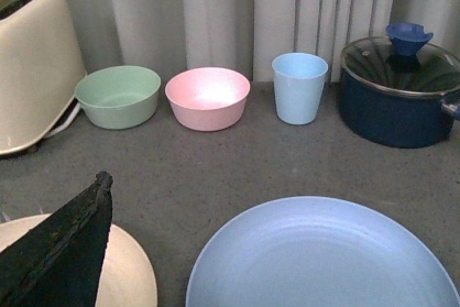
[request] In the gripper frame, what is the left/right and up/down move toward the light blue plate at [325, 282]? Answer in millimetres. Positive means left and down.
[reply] (-56, 273)
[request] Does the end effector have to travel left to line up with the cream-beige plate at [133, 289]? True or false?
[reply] True
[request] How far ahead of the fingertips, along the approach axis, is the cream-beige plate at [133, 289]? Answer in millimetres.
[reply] 159
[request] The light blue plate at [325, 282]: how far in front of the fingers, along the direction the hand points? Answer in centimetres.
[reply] 18.1
